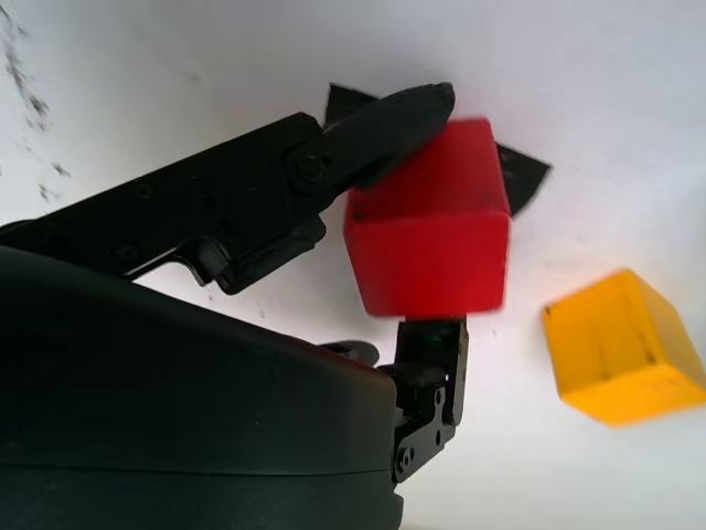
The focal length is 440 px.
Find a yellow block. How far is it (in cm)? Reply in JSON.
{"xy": [623, 348], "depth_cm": 17.7}
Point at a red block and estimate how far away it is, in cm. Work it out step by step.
Location: (429, 234)
Edges: (345, 242), (509, 207)
Size in pixels = √((509 - 345)² + (242 - 207)²) = 168 px
True size ≈ 4.5 cm
Depth = focal length · true size / size in pixels = 440 · 4.5 / 168 = 11.8 cm
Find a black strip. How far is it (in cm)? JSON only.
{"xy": [519, 166], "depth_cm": 16.0}
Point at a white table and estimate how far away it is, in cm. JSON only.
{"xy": [618, 89], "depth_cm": 13.6}
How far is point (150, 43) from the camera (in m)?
0.14
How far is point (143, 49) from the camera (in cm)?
13.7
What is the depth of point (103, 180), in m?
0.18
